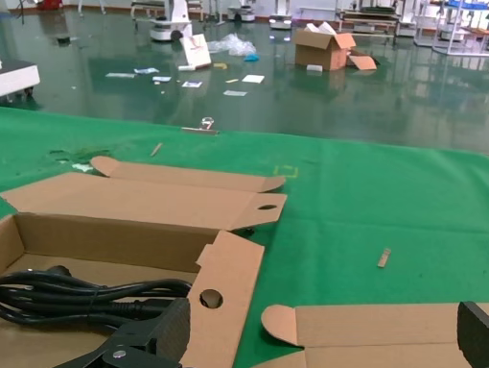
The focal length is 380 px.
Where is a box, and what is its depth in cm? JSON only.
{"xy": [319, 49], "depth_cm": 407.9}
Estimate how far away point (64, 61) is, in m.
3.786
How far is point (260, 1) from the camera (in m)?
5.609
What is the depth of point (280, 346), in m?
0.330
